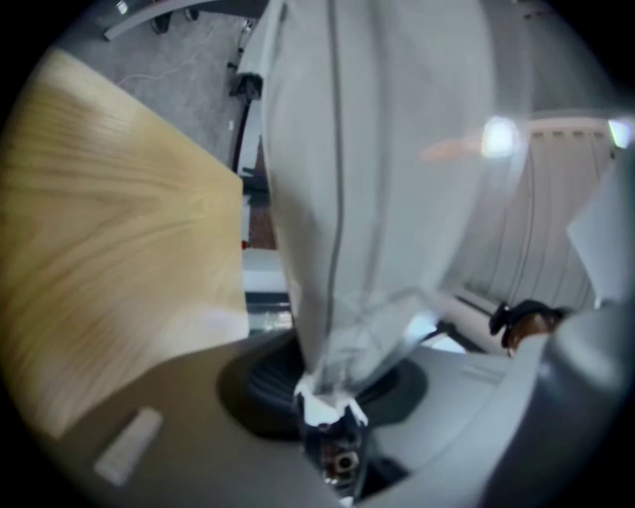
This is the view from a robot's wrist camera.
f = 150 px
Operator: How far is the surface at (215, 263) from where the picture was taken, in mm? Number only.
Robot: 274
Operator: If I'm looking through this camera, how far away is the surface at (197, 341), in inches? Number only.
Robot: 6.8
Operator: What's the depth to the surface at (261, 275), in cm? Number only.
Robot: 147.0
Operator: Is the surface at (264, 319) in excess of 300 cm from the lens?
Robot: no
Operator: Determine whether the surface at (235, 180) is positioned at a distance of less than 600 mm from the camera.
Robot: yes
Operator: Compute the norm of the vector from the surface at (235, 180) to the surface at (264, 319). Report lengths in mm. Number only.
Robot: 1478
